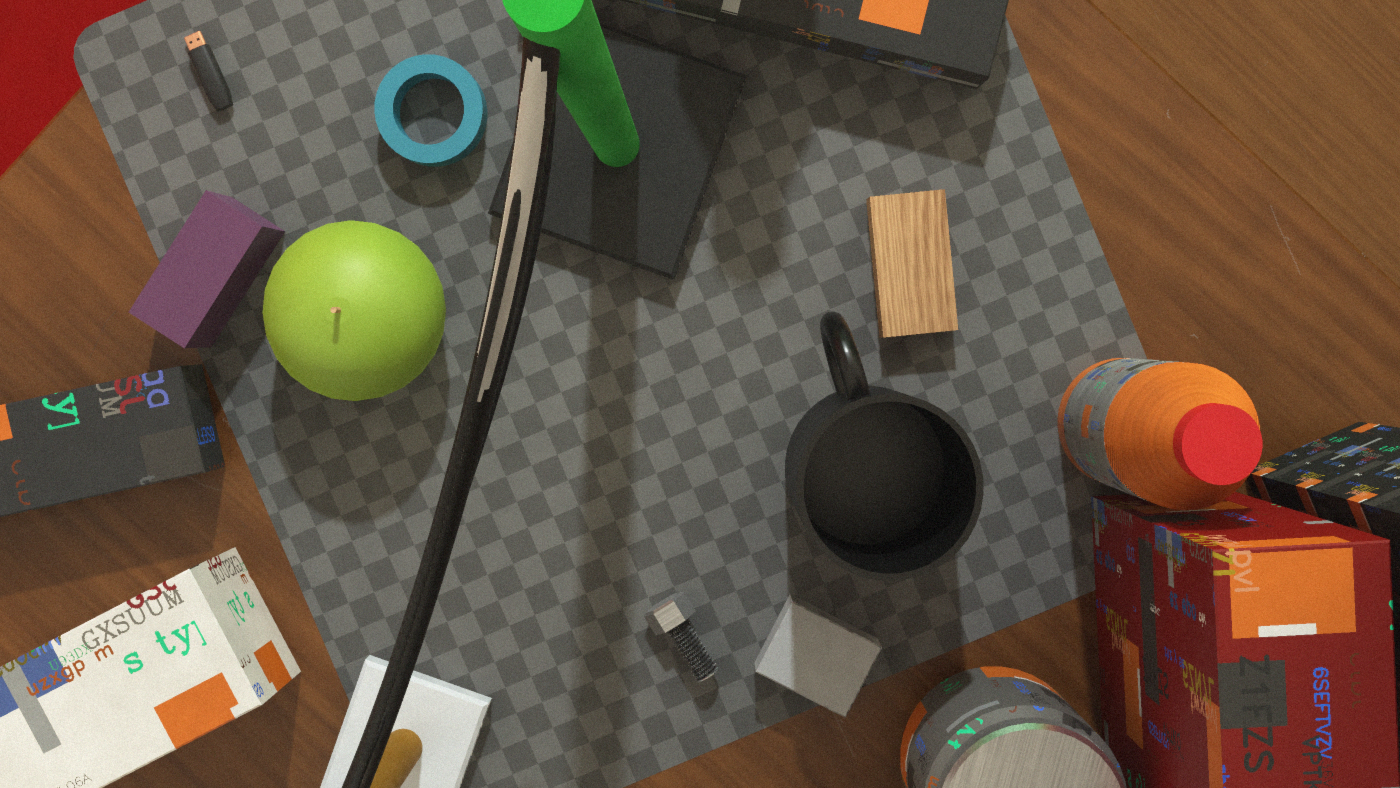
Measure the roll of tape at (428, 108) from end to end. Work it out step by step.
Actual size: about 5.1 cm
Endpoints: (390, 70), (471, 151)
Apparent size = sqrt((471 - 390)^2 + (151 - 70)^2) = 115 px
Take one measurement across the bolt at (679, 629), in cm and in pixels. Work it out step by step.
Actual size: about 4.2 cm
Endpoints: (662, 601), (709, 677)
Apparent size = sqrt((709 - 662)^2 + (677 - 601)^2) = 89 px
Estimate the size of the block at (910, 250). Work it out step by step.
Actual size: about 6.3 cm
Endpoints: (905, 193), (919, 333)
Apparent size = sqrt((919 - 905)^2 + (333 - 193)^2) = 141 px
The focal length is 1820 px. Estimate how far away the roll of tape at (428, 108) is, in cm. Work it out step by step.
Distance = focal length * actual size / apparent size = 1820 * 5.1 / 115 = 80.7 cm
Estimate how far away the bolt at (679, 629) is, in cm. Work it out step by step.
Distance = focal length * actual size / apparent size = 1820 * 4.2 / 89 = 85.9 cm
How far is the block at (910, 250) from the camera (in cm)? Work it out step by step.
Distance = focal length * actual size / apparent size = 1820 * 6.3 / 141 = 81.3 cm
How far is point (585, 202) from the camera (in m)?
0.82
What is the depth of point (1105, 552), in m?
0.81
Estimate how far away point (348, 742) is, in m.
0.83
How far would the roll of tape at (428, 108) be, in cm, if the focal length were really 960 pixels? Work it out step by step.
Distance = focal length * actual size / apparent size = 960 * 5.1 / 115 = 42.6 cm
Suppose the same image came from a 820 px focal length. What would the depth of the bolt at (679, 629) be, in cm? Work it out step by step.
Distance = focal length * actual size / apparent size = 820 * 4.2 / 89 = 38.7 cm
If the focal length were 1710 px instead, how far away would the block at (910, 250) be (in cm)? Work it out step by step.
Distance = focal length * actual size / apparent size = 1710 * 6.3 / 141 = 76.4 cm
